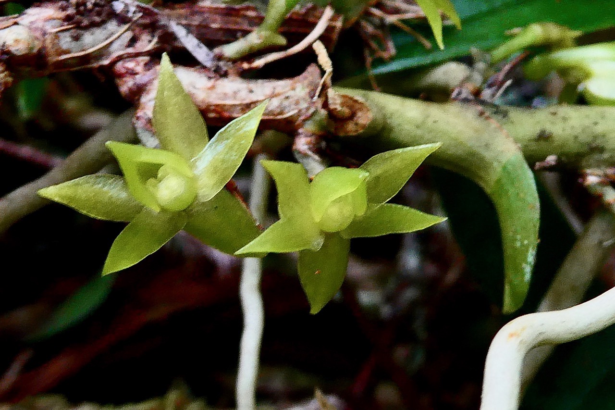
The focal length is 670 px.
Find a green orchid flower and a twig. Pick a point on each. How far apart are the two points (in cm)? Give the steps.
Green orchid flower: pixel (169, 182), depth ~ 6.0 cm
Twig: pixel (299, 45), depth ~ 7.4 cm
Difference in the image plane ~ 1.9 cm
Depth difference = 7.4 - 6.0 = 1.4 cm
Total distance = sqrt(difference in the image plane**2 + depth difference**2) = sqrt(1.9**2 + 1.4**2) = 2.4 cm
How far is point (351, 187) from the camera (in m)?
0.058
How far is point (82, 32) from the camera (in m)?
0.069
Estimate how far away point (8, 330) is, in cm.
10.1
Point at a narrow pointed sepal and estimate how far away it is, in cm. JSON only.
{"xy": [389, 221], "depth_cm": 6.3}
